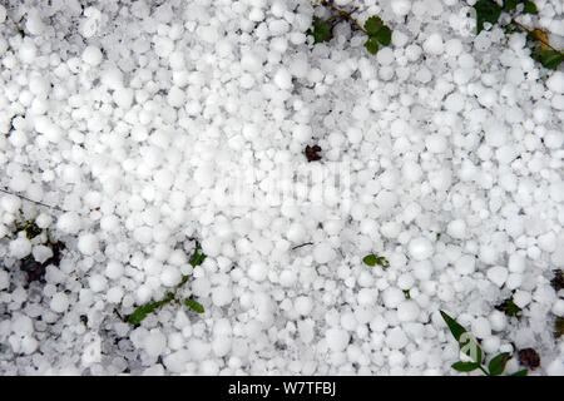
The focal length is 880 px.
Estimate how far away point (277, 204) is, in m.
0.46
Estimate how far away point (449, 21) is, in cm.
48.0
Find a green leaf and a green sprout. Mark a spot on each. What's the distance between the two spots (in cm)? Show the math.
Green leaf: pixel (148, 310), depth ≈ 45.4 cm
Green sprout: pixel (476, 352), depth ≈ 44.5 cm
Difference across the image ≈ 16.8 cm
Depth difference = 45.4 − 44.5 = 0.9 cm
Straight-line distance = √(difference across the image² + depth difference²) = √(16.8² + 0.9²) = 16.8 cm
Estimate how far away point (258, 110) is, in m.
0.47
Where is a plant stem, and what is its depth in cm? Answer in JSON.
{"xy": [347, 16], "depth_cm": 48.4}
